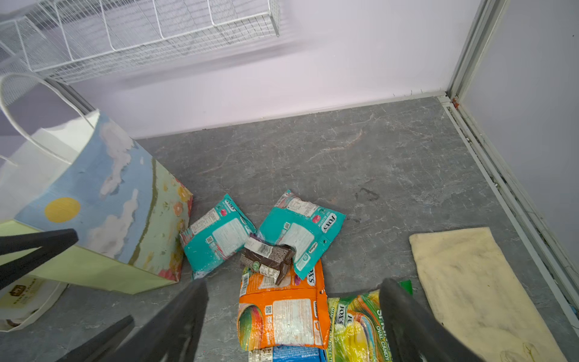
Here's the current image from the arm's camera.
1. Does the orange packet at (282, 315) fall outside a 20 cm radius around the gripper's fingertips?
yes
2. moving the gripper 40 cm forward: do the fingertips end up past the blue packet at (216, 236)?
yes
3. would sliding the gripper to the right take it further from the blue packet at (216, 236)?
yes
